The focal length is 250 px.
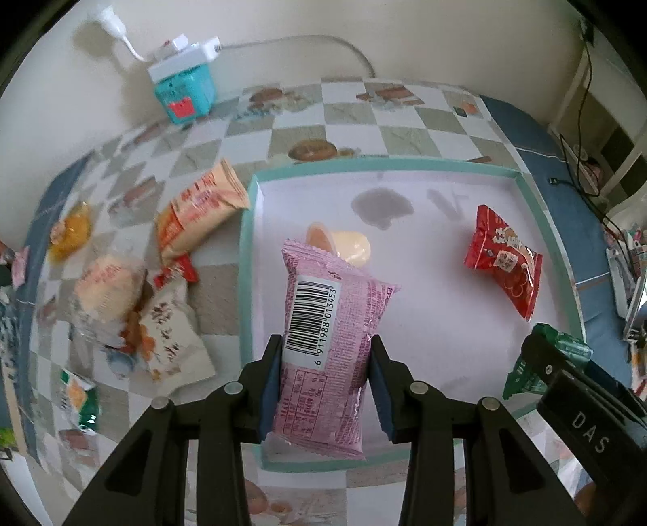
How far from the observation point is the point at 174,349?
0.160m

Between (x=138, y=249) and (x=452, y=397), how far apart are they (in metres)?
0.330

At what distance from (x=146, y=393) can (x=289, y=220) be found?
206mm

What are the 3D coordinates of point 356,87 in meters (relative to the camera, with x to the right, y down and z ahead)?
(0.053, -0.296, 0.299)

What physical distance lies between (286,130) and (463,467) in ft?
1.287

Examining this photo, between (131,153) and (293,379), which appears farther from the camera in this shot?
(131,153)

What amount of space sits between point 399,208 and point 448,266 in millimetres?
69

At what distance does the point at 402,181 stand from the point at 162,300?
0.798 ft

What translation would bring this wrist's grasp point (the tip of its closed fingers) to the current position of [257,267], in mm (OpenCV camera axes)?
(-52, -43, 66)

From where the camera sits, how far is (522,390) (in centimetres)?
10.7

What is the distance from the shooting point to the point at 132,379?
16.8 centimetres

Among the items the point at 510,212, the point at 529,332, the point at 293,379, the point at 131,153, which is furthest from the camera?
the point at 131,153

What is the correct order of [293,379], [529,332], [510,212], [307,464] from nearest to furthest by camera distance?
[293,379], [307,464], [529,332], [510,212]

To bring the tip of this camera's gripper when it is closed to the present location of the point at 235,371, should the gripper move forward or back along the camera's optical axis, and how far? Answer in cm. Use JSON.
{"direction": "forward", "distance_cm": 4.2}

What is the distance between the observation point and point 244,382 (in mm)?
79

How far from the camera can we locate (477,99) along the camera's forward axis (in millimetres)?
288

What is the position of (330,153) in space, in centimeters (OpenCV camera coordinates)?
(0.9, -13.6, 24.6)

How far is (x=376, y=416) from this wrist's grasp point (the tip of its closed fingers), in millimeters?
78

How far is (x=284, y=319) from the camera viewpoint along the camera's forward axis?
18.2 centimetres

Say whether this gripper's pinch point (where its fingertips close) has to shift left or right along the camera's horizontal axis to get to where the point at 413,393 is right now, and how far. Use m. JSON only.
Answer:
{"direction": "right", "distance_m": 0.030}

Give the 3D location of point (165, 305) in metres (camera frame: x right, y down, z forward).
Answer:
(-0.128, 0.022, 0.173)

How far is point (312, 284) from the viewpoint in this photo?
106mm

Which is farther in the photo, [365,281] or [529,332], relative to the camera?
[529,332]

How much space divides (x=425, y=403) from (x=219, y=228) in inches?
8.54

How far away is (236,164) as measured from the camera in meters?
0.248

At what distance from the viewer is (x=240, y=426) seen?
6.2 centimetres

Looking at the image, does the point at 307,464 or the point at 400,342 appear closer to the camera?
the point at 307,464
